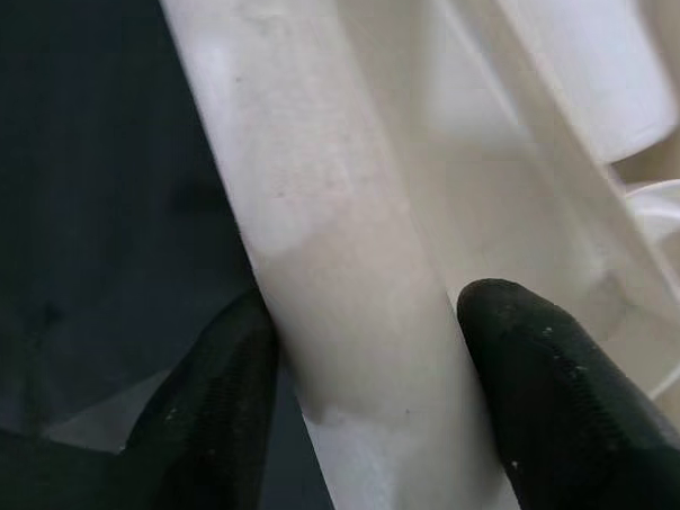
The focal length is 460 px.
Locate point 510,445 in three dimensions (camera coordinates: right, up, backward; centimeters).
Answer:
(2.7, -3.1, -7.4)

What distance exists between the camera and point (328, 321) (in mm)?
79

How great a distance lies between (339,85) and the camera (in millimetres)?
82

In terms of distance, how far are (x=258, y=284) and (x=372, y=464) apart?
37 millimetres

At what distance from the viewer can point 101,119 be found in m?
0.14

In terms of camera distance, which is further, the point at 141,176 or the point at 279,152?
the point at 141,176

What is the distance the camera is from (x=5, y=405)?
0.17 meters

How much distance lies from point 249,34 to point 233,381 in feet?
0.19

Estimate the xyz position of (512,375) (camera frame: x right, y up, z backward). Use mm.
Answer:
(27, -19, -73)

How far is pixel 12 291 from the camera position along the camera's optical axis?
160 millimetres

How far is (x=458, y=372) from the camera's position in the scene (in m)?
0.08

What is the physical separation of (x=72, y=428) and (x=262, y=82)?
14.9cm

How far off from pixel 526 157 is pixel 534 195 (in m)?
0.01

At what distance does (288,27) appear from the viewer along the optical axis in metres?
0.08

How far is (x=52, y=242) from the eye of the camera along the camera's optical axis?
155mm

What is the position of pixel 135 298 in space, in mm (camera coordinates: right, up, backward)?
(-69, -15, -154)

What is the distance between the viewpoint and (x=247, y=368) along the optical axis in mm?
73

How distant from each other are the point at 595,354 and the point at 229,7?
0.08 m

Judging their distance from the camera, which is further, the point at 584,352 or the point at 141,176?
the point at 141,176
